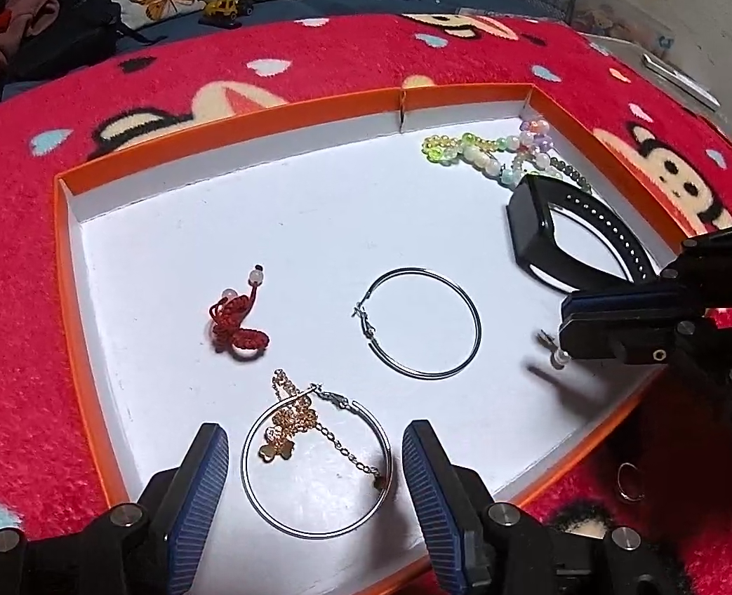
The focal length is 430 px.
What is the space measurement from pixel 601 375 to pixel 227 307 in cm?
16.1

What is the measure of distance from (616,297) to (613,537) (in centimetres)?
10.1

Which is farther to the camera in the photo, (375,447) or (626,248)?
(626,248)

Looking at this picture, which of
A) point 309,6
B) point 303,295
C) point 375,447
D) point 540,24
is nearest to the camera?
point 375,447

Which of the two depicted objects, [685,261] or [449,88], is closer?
[685,261]

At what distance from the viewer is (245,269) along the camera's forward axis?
17.1 cm

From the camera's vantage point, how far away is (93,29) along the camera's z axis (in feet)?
2.749

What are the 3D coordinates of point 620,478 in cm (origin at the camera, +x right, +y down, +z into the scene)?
(11.0, 7.3, 14.7)

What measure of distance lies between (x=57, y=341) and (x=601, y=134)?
1.291ft

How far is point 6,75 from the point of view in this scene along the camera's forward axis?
2.500 ft

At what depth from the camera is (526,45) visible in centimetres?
39.2

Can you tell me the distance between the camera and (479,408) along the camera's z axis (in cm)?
15.5

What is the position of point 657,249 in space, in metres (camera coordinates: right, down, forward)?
(0.185, -0.032, 0.226)

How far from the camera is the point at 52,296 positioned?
15.4 cm

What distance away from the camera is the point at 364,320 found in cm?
16.7

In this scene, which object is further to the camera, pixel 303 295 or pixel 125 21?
pixel 125 21

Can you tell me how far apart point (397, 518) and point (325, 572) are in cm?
3.0

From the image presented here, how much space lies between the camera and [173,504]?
0.254ft

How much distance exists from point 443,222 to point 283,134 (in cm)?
9.0

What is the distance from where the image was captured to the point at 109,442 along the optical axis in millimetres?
107

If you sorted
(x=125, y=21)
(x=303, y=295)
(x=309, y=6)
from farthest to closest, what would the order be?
(x=309, y=6), (x=125, y=21), (x=303, y=295)

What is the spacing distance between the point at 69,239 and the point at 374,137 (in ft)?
0.550

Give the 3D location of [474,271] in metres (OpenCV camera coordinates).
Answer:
(0.049, -0.012, 0.192)
